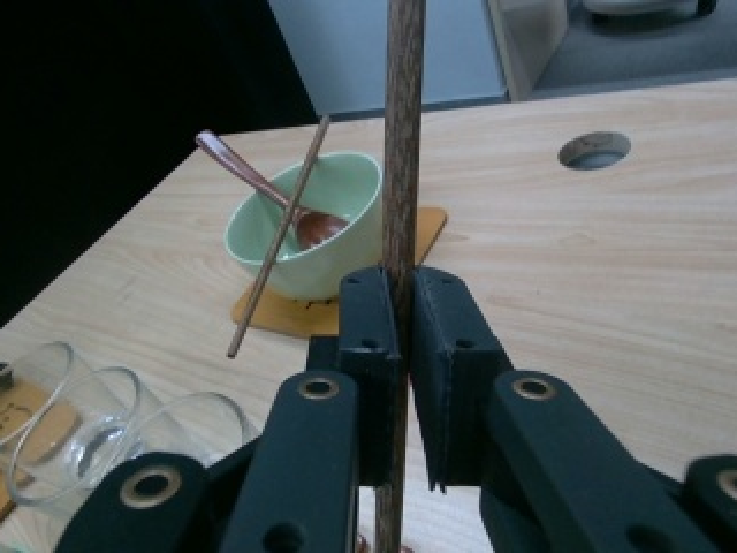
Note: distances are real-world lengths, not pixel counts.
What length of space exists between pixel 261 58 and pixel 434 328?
1.684 metres

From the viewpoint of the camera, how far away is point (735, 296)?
0.830ft

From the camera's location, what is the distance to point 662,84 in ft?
4.714

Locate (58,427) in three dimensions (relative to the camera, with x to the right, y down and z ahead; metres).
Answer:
(-0.170, 0.083, 0.269)

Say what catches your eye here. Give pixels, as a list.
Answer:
- dark wooden chopstick [401,139]

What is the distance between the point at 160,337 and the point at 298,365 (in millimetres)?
153

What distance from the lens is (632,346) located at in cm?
25.4

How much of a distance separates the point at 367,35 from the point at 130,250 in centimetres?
136.7

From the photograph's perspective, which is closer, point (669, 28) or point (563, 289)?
point (563, 289)

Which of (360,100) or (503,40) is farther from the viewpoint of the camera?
(360,100)

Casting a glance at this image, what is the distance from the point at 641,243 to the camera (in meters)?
0.299

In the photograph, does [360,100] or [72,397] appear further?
[360,100]

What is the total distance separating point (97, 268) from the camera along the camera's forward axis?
1.841 feet

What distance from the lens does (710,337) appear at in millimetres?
243

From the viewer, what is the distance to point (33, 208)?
1.318 metres

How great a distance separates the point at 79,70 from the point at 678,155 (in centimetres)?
150.2

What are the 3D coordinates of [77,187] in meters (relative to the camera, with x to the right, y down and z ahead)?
(-0.833, -0.254, 1.402)

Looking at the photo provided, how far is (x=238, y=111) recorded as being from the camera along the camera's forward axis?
5.510 ft
